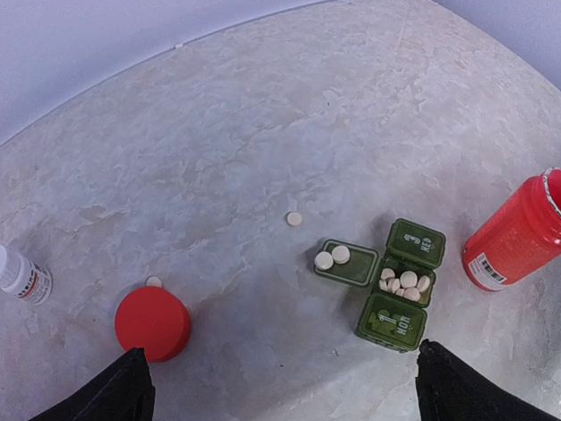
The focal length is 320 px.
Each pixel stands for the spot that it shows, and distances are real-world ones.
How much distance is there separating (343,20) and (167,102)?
11.57 inches

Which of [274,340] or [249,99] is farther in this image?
[249,99]

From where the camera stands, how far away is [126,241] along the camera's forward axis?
236 mm

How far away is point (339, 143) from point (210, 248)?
14.9 centimetres

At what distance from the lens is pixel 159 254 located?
0.230m

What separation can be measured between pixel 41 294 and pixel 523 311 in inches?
15.56

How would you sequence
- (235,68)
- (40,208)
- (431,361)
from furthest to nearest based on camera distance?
(235,68)
(40,208)
(431,361)

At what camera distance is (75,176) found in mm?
272

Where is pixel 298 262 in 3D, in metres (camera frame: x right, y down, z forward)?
(0.013, 0.038, 0.227)

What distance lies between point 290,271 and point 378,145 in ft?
0.479

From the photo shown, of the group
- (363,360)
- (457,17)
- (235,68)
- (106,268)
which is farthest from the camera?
(457,17)

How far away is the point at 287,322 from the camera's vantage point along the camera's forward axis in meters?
0.205

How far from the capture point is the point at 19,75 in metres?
0.287

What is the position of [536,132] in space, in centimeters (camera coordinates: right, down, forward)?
(32.4, -9.8, 30.1)

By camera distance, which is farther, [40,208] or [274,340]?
[40,208]

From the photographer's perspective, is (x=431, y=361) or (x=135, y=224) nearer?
(x=431, y=361)

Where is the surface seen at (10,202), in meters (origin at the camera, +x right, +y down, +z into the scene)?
(-0.297, -0.009, 0.259)

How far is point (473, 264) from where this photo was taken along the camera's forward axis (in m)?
0.205

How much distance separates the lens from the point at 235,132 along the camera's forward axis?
29.2 cm

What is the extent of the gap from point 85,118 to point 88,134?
3.1cm

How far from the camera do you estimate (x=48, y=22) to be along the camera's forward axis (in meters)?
0.268

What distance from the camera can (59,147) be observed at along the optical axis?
0.964 feet

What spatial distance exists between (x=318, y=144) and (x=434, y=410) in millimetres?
239
